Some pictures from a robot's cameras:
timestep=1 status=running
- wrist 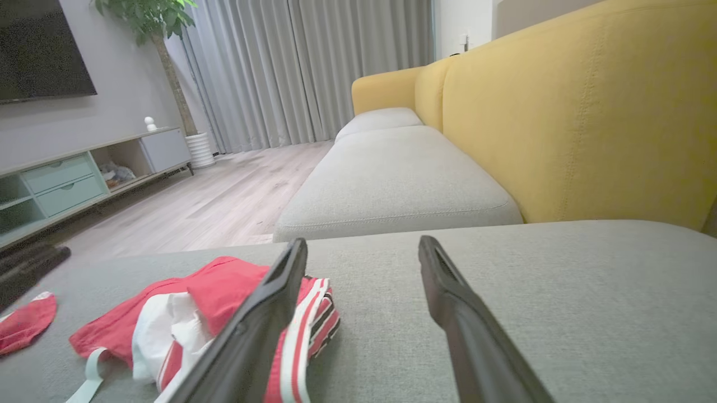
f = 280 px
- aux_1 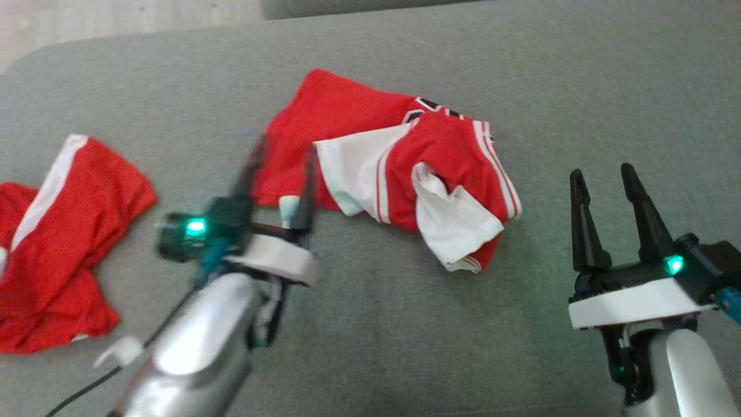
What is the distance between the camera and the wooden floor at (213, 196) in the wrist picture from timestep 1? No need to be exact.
7 ft.
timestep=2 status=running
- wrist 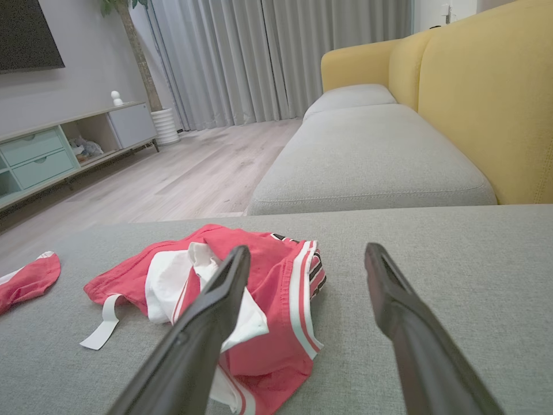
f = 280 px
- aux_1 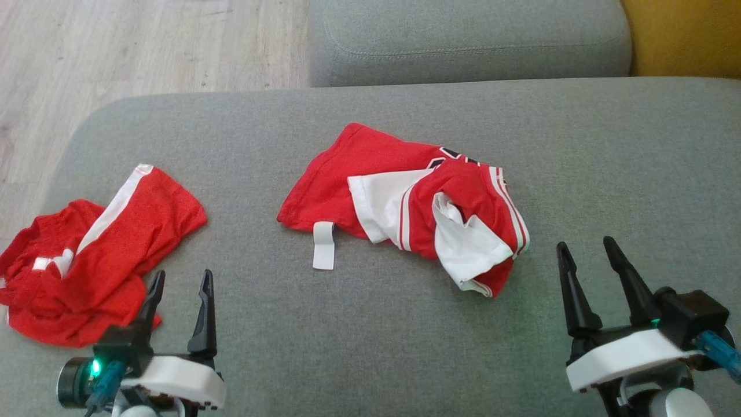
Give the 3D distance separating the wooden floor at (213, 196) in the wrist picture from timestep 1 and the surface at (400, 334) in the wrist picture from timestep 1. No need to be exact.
7 ft.
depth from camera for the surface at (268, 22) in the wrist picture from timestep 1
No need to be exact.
10 ft.
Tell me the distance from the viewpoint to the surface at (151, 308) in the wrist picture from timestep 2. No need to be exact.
1 ft.
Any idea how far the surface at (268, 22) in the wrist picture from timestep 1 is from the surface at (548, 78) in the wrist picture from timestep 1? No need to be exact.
12 ft.
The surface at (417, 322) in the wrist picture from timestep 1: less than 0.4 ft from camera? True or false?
False.
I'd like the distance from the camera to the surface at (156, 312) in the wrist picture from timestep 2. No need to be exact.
1 ft.
